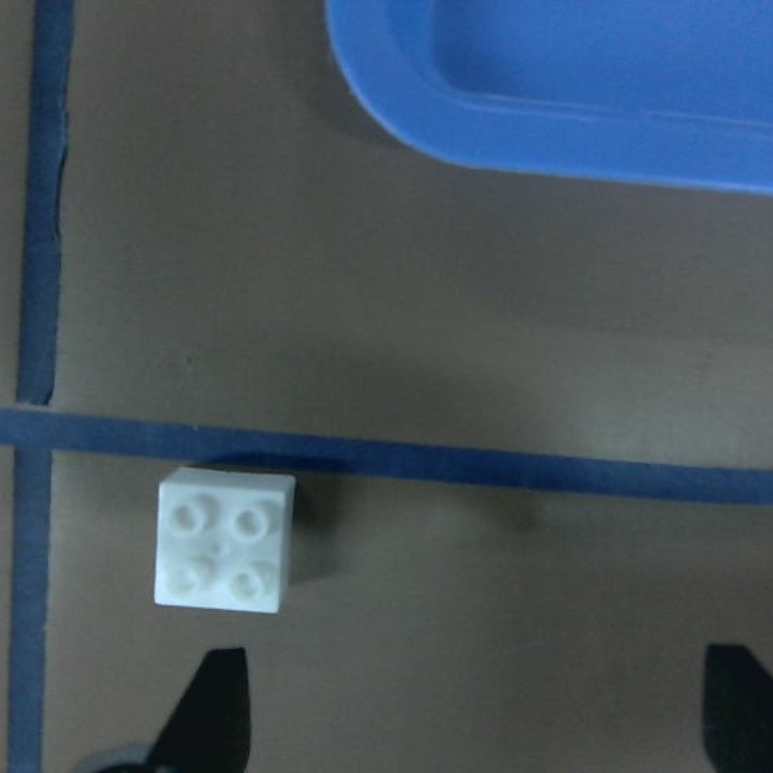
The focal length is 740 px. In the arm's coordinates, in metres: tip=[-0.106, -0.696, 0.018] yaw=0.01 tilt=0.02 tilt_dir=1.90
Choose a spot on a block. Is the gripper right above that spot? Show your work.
Block: at (221, 522)
Where the gripper would land: (469, 594)
Gap right in the image ≈ -0.061 m
Gap up in the image ≈ 0.025 m
Image right, in the arm's axes = (cos(yaw), sin(yaw)) = (cos(0.01), sin(0.01)) = (1.000, 0.010)
Image up, in the arm's axes = (-sin(yaw), cos(yaw)) = (-0.010, 1.000)
Move = gap right × image right + gap up × image up = -0.061 × (1.000, 0.010) + 0.025 × (-0.010, 1.000) = (-0.061, 0.024) m
New position = tip + move = (-0.106, -0.696) + (-0.061, 0.024) = (-0.167, -0.672) m
Distance to move = √((-0.061)² + 0.024²) = 0.066 m
Lined up (within 0.02 m)? 0.066 ≥ 0.02, so no
